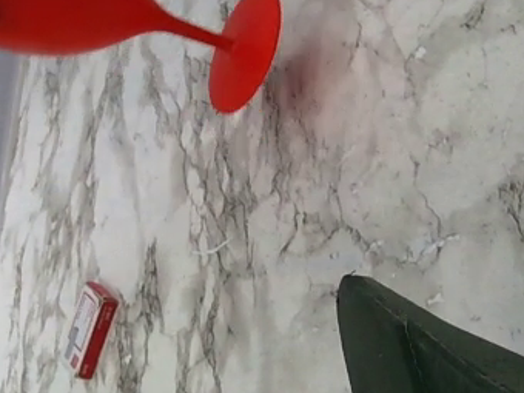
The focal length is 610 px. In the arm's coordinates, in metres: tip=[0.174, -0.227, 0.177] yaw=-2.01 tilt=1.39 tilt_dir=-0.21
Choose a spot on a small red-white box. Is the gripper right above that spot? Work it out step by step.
Small red-white box: pixel (97, 304)
Where the gripper would land: (493, 358)
Error right in the image ~ -0.288 m
Error up in the image ~ 0.082 m
Image right, in the arm's axes = (cos(yaw), sin(yaw)) = (cos(-2.01), sin(-2.01)) = (-0.425, -0.905)
Image up, in the arm's axes = (-sin(yaw), cos(yaw)) = (0.905, -0.425)
Move = error right * image right + error up * image up = -0.288 * (-0.425, -0.905) + 0.082 * (0.905, -0.425) = (0.197, 0.226) m
Target = tip + move = (0.174, -0.227) + (0.197, 0.226) = (0.371, -0.001) m
Length of the move = sqrt(0.197**2 + 0.226**2) = 0.300 m
Lined up (within 0.02 m)? 0.300 >= 0.02, so no
